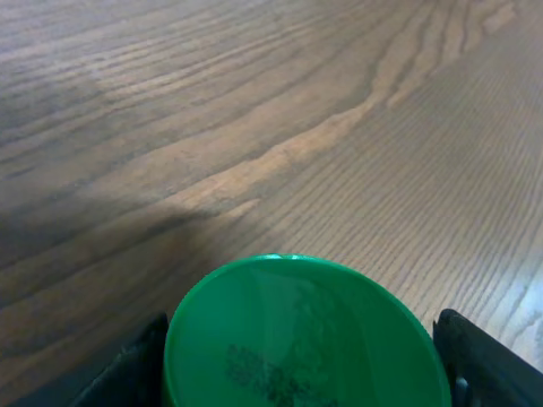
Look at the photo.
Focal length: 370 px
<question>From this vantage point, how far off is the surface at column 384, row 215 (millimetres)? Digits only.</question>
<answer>225</answer>
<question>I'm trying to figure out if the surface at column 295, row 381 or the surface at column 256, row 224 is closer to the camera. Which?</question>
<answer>surface at column 295, row 381</answer>
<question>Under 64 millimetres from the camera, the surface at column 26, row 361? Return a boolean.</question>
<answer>False</answer>
